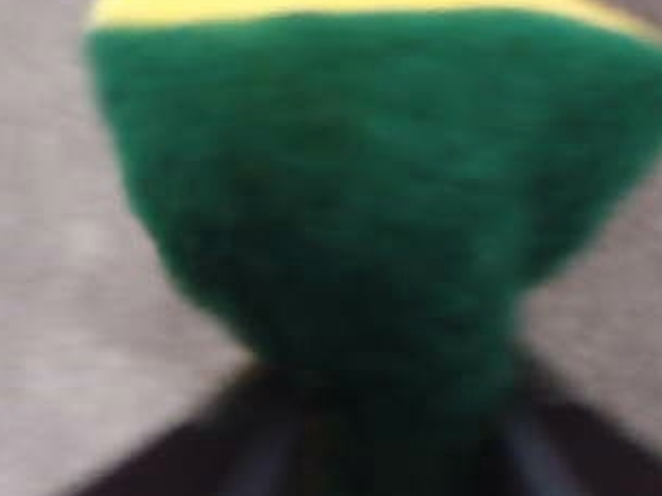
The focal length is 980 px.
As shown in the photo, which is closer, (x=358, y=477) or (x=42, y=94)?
(x=358, y=477)

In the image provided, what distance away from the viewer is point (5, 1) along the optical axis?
0.570ft

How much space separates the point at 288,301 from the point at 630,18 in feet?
0.266

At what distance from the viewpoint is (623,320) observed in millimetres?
165

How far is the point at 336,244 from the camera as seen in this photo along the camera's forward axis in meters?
0.120

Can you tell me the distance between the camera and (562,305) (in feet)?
0.544

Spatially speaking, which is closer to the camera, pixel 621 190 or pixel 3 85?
pixel 621 190

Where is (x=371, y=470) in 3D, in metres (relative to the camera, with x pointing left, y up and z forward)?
(-0.005, -0.028, 0.126)

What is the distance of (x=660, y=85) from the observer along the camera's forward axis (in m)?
0.134

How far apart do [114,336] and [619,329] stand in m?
0.086

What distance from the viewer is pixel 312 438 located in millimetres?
115

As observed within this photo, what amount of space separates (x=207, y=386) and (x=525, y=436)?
86mm

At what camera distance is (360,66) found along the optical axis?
0.120m

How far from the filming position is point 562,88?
0.125m

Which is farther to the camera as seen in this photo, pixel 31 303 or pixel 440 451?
pixel 31 303

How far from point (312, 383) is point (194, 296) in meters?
0.021

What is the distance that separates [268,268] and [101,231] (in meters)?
0.060

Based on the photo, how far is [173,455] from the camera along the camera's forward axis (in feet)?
0.306

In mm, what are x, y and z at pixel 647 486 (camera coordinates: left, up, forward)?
(-28, -21, 87)

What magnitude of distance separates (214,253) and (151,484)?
43 mm

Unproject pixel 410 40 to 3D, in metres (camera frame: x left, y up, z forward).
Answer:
(-0.010, 0.026, 0.120)
